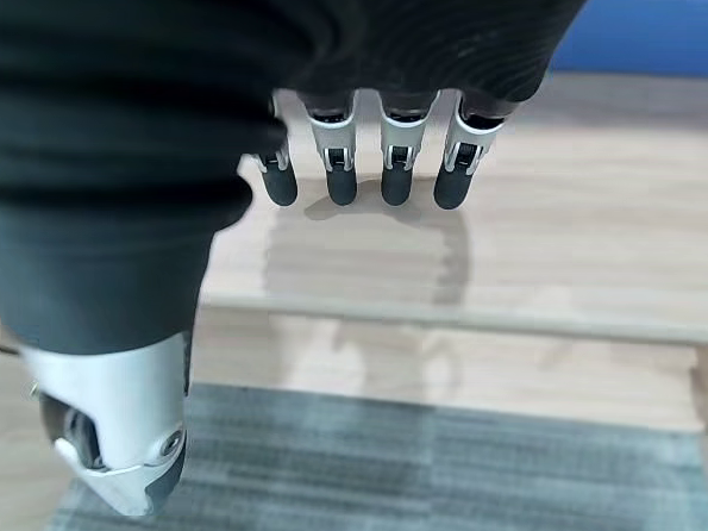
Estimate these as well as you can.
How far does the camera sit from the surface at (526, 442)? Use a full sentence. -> In camera coordinates, the surface at (526, 442) has a depth of 0.540 m.
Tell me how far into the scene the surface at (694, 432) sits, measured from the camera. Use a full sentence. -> The distance between the camera and the surface at (694, 432) comes out to 0.491 m.
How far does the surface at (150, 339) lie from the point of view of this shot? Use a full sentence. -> In this image, the depth of the surface at (150, 339) is roughly 0.067 m.
